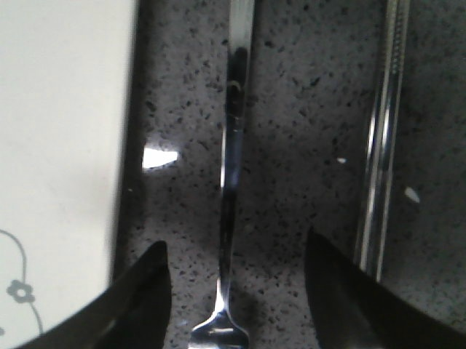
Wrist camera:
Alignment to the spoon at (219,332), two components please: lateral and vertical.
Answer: Go 0.3 inches to the left and 1.8 inches down.
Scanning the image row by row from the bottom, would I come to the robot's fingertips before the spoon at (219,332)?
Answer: No.
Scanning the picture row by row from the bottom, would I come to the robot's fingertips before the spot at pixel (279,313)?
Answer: No.
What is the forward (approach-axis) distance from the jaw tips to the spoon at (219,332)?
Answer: Roughly 0.7 inches.
